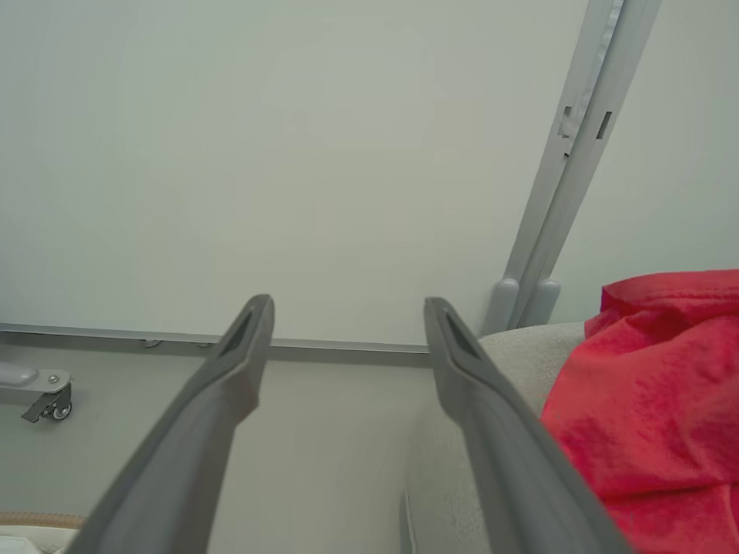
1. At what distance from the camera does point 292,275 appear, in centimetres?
62.6 centimetres
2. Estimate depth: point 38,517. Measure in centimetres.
34.5 centimetres
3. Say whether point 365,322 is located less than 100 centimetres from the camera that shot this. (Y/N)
Y
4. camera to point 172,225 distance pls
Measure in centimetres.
56.3 centimetres
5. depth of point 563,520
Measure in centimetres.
5.5 centimetres
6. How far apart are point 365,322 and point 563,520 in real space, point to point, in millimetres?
635 millimetres
